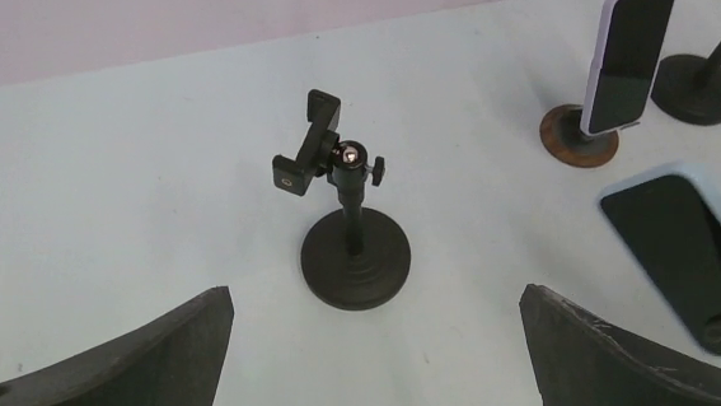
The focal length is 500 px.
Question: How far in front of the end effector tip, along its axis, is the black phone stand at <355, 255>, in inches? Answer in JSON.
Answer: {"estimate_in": 8.4}

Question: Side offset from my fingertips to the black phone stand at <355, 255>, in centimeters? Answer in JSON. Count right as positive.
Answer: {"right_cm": -2.5}

